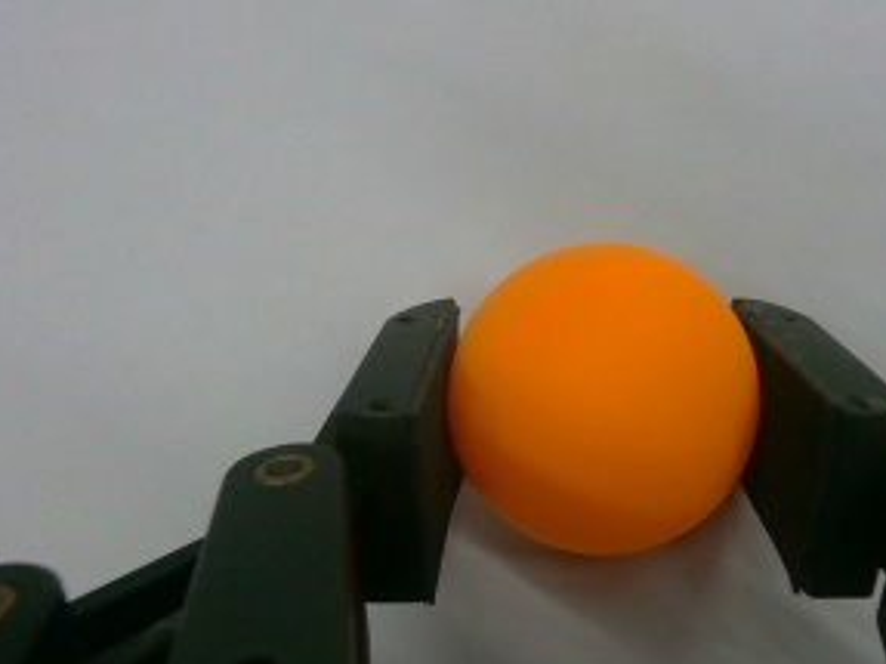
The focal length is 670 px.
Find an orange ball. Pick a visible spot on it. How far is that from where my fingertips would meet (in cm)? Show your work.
Where the fingertips would meet: at (598, 409), depth ≈ 11.2 cm
Orange ball: at (603, 393), depth ≈ 7.6 cm
Ahead = object depth - fingertip depth = 7.6 - 11.2 = -3.6 cm
Right of the fingertips ≈ -0.2 cm
Down from the fingertips ≈ -0.4 cm
Distance = √(ahead² + right² + down²) = √((-3.6)² + (-0.2)² + (-0.4)²) = 3.6 cm
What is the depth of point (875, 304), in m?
0.115
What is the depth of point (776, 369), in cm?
8.5
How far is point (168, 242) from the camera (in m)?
0.119
